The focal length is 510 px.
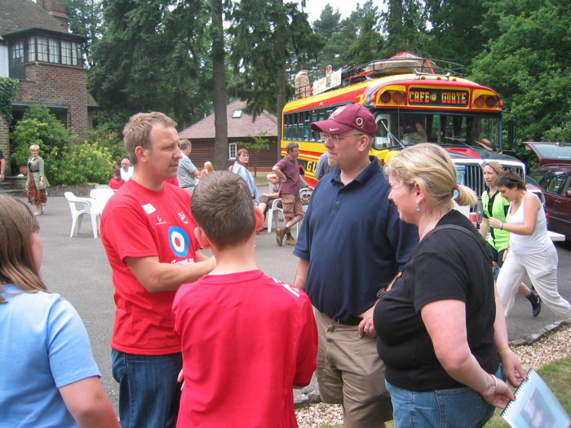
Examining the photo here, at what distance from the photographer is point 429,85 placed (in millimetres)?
10523

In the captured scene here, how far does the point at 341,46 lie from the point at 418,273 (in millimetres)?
56331

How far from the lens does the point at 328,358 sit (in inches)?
110

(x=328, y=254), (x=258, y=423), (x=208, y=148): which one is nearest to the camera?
(x=258, y=423)

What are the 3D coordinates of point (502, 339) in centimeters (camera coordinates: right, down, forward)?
(97, 56, 229)

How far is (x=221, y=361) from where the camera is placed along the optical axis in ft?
5.74

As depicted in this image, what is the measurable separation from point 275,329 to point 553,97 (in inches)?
729

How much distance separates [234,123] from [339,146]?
40113 mm

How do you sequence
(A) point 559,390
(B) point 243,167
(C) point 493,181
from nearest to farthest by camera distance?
1. (A) point 559,390
2. (C) point 493,181
3. (B) point 243,167

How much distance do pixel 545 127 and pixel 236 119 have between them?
28.6 meters

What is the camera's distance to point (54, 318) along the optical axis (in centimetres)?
160

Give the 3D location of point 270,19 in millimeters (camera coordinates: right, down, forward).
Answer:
(-748, -9617, 25281)

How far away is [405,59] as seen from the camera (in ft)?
40.9

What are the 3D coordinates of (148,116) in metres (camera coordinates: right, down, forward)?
(-0.71, -0.51, 2.64)

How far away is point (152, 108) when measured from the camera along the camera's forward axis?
3578cm

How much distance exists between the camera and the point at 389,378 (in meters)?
2.15

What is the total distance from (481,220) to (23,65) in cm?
2503

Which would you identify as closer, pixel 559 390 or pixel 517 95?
pixel 559 390

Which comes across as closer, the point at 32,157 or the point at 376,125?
the point at 376,125

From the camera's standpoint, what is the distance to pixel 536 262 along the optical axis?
5.37 meters

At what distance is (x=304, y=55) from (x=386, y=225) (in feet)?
82.9

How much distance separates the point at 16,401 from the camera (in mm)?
1611

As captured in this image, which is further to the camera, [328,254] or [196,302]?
[328,254]
